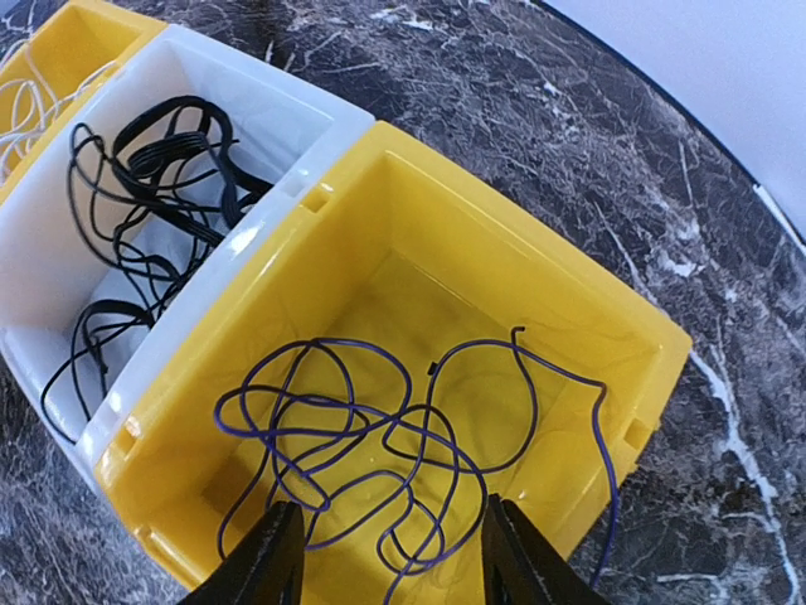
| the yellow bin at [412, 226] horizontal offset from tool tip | right by 0.7 cm |
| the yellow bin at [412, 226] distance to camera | 15.7 cm |
